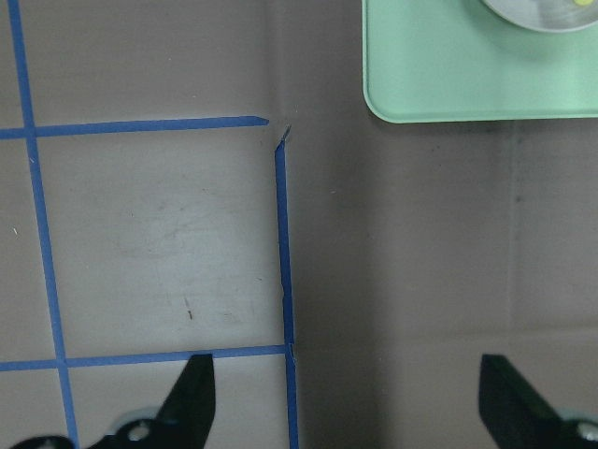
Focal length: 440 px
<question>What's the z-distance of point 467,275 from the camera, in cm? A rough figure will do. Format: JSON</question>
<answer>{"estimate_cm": 47}</answer>
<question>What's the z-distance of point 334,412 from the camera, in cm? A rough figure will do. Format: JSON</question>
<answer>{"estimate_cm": 49}</answer>
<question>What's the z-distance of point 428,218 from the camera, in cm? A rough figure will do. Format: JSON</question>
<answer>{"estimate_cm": 45}</answer>
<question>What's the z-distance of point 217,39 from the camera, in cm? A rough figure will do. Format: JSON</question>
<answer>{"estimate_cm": 41}</answer>
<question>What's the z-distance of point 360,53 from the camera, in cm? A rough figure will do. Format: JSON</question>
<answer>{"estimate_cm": 42}</answer>
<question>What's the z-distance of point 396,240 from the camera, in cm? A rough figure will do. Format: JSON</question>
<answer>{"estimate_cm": 46}</answer>
